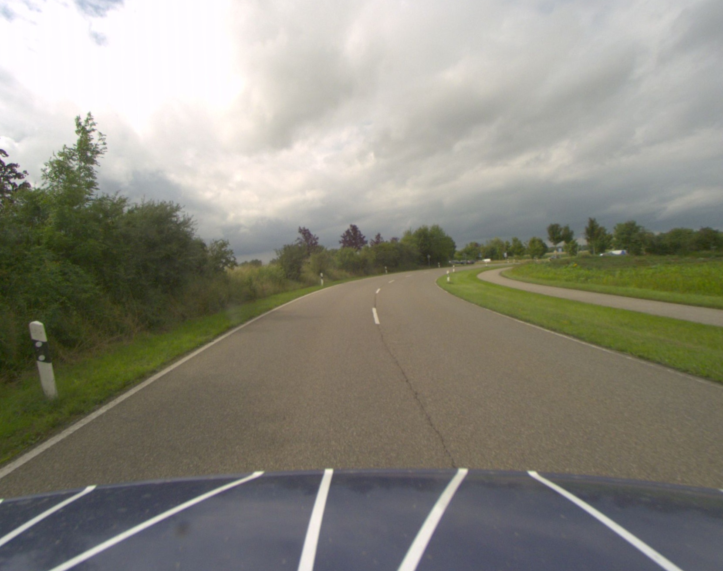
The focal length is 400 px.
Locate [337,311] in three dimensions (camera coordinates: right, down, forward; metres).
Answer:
(-1.05, 1.00, 15.58)

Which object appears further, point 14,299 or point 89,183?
point 89,183

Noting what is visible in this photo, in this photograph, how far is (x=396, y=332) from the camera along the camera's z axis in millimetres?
10578

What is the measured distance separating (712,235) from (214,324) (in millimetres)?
92642

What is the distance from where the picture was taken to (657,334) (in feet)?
32.2

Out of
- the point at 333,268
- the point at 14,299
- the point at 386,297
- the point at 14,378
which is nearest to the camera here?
the point at 14,378

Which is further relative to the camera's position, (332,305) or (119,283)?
(332,305)

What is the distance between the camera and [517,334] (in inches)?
396

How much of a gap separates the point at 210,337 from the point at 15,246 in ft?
15.7

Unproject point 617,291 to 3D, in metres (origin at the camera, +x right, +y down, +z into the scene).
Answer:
(11.87, 0.24, 19.78)

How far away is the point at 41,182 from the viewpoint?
28.5ft

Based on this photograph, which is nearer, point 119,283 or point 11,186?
point 119,283

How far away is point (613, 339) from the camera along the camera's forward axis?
930cm

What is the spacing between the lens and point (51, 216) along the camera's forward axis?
27.6 feet

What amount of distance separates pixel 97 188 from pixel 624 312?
57.5 feet

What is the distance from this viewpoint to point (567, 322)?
11897mm

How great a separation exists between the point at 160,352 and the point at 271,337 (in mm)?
2547

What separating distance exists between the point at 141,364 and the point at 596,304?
1629 cm

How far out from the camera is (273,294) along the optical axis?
910 inches

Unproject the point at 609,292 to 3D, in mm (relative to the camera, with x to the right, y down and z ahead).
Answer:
(11432, 300, 19645)

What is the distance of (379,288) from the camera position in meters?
30.0

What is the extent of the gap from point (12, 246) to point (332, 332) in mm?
7990

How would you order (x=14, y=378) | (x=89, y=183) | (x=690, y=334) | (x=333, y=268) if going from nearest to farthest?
(x=14, y=378) < (x=690, y=334) < (x=89, y=183) < (x=333, y=268)
